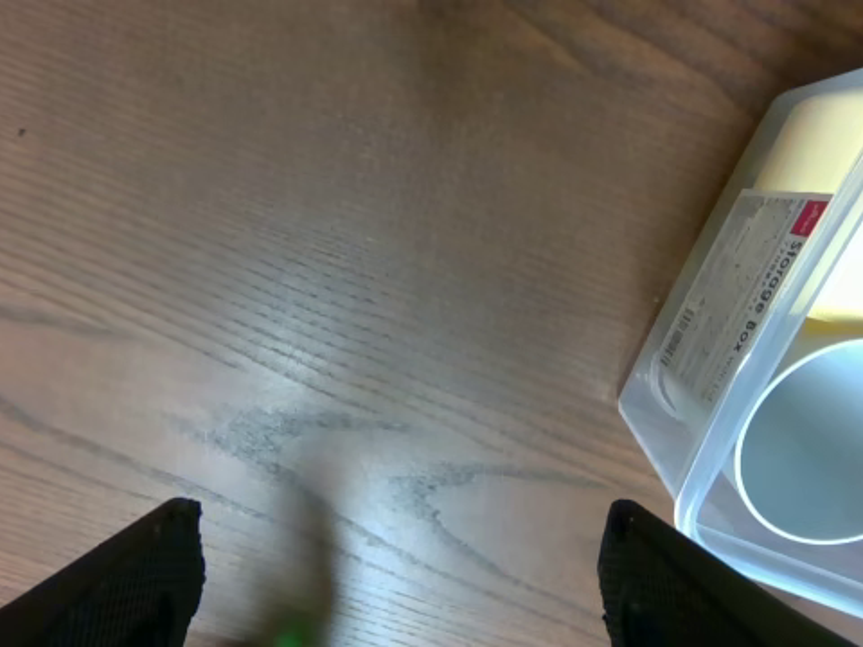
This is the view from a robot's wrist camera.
- Cam view up-or-down from the tool axis for the printed label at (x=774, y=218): up
- forward distance from the fingertips along the gripper's pointing direction to the printed label: 0.134 m
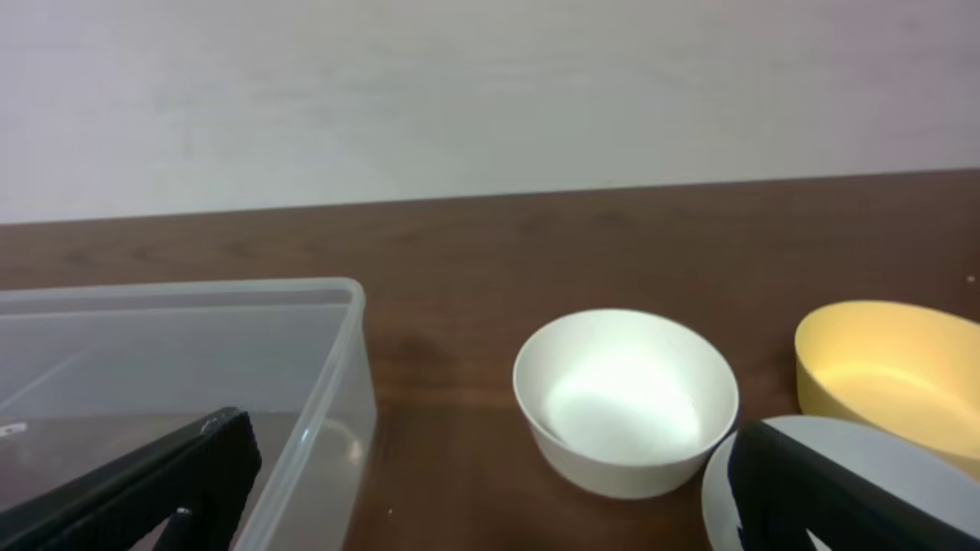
- forward distance from the fingertips along the gripper's pointing direction to the container at (x=623, y=383): 0.196 m
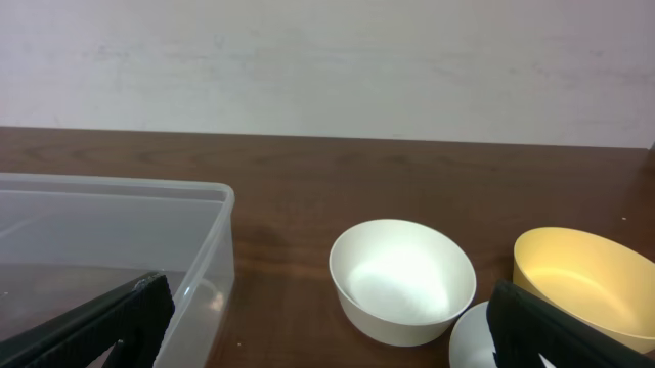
- forward distance from the fingertips along the gripper's pointing direction to the yellow bowl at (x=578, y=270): 0.189 m
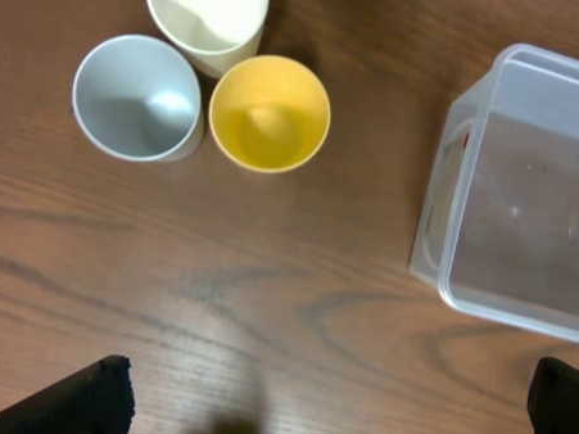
- forward distance from the fingertips along the gripper's pointing direction to the container at (x=574, y=244): 0.274 m
